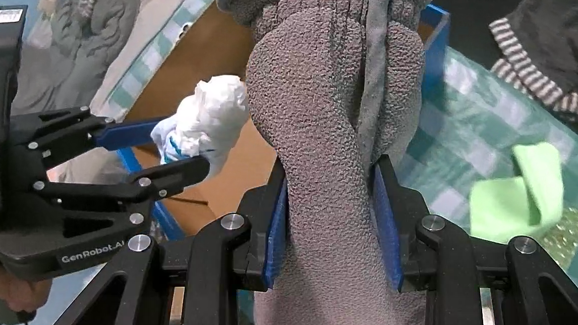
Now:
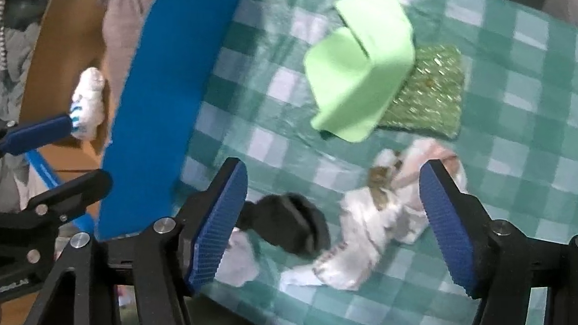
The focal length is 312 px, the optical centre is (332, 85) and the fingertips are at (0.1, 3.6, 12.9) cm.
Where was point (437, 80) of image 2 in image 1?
[565, 237]
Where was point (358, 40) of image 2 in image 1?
[530, 193]
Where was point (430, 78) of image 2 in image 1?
[562, 234]
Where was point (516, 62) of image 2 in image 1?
out of view
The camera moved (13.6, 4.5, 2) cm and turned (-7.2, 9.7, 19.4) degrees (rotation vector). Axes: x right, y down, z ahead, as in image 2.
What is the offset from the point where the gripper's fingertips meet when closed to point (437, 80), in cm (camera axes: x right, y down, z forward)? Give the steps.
In image 1: (565, 237)
Lens distortion: too large to triangulate
Depth by eye ≈ 24.7 cm
Right of the camera ≈ 8.7 cm
Down from the camera ≈ -0.4 cm
From the fingertips = (right, down, depth) − fingertips = (8.7, -0.4, 24.7) − (0.1, 3.6, 12.9) = (8.6, -4.0, 11.8) cm
Between the fingers? no
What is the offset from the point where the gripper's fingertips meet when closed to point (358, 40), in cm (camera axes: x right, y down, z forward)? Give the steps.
In image 1: (530, 193)
Lens distortion: too large to triangulate
Depth by eye ≈ 25.3 cm
Right of the camera = (x − centre x) × depth / focal length = (358 − 332) × 25.3 / 312 = 2.1 cm
Down from the camera = (y − centre y) × depth / focal length = (40 − 85) × 25.3 / 312 = -3.6 cm
From the fingertips = (right, down, depth) − fingertips = (2.1, -3.6, 25.3) − (0.1, 3.6, 12.9) = (2.0, -7.2, 12.4) cm
Between the fingers? no
